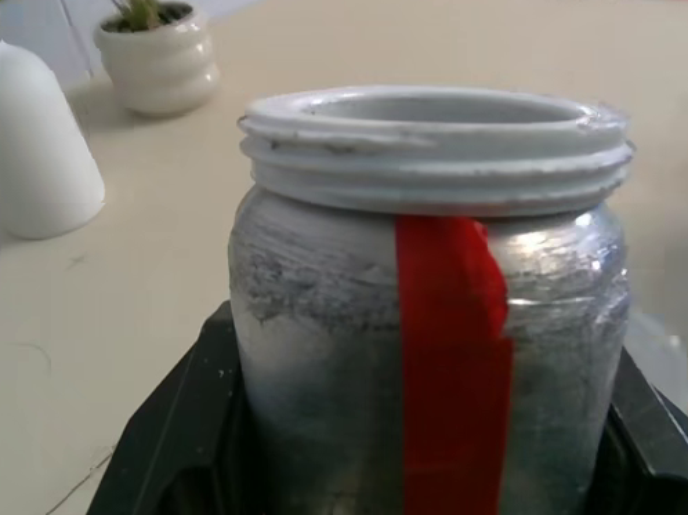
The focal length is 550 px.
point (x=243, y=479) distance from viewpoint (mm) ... 65
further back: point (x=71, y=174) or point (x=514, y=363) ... point (x=71, y=174)
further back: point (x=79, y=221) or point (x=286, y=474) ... point (x=79, y=221)
